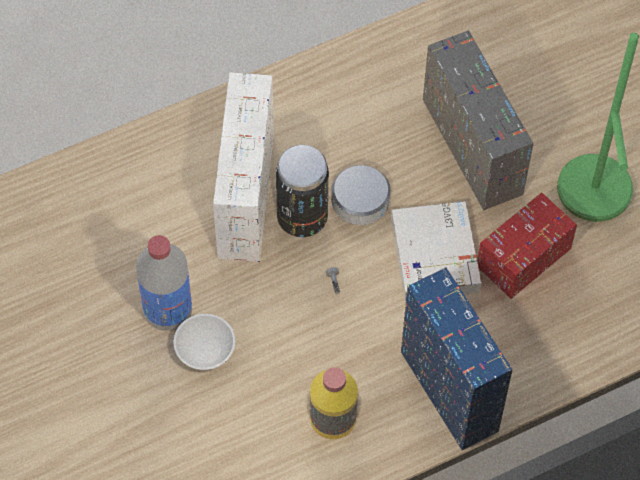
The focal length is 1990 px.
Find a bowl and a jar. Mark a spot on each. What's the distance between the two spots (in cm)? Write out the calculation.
Bowl: at (204, 341), depth ≈ 276.2 cm
Jar: at (302, 191), depth ≈ 272.9 cm
Offset in the image plane ≈ 24.9 cm
Depth offset = 276.2 - 272.9 = 3.3 cm
Total distance = √(offset in the image plane² + depth offset²) = √(24.9² + 3.3²) = 25.1 cm
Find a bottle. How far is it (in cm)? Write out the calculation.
Position in the image: (164, 284)
Edges: (139, 286), (188, 279)
Apparent span = √((188 - 139)² + (286 - 279)²) = 49 px
True span ≈ 6.6 cm
Distance = focal length × true span / apparent span = 1990 × 6.6 / 49 = 268.0 cm
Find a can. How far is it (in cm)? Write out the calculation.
Position in the image: (360, 194)
Edges: (331, 195), (390, 195)
Apparent span = 390 - 331 = 59 px
True span ≈ 8.4 cm
Distance = focal length × true span / apparent span = 1990 × 8.4 / 59 = 283.3 cm
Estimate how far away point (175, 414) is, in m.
2.715
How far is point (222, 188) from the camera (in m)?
2.696
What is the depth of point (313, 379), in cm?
263.9
